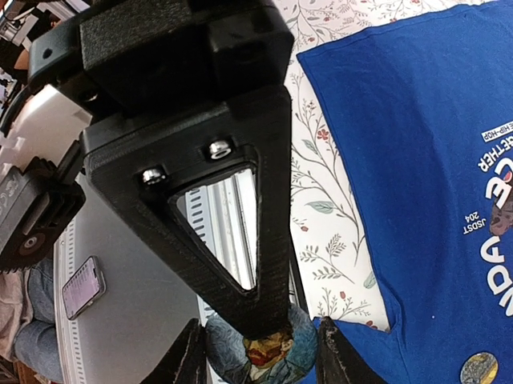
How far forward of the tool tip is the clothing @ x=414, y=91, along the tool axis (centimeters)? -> The approach depth from the fingertips to the clothing @ x=414, y=91 is about 25.7 cm.
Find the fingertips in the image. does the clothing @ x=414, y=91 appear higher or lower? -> The clothing @ x=414, y=91 is higher in the image.
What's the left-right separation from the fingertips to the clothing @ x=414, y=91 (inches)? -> To be in line with the clothing @ x=414, y=91, the fingertips should slide 7.9 in right.
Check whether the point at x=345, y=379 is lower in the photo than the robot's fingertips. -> Yes.
